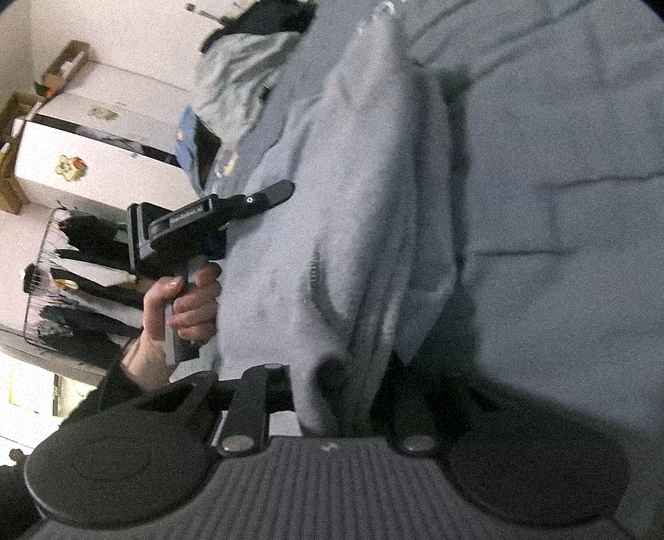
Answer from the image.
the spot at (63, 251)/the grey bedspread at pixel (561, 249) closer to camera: grey bedspread at pixel (561, 249)
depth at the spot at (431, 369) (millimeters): 136
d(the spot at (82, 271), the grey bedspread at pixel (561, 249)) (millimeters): 2132
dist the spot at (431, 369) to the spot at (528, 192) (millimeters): 94
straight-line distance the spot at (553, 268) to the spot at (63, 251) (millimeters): 2235
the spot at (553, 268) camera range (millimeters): 100
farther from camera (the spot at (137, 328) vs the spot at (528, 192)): spot at (137, 328)
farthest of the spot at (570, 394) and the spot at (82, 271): spot at (82, 271)
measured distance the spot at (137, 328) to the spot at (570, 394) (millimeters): 2318
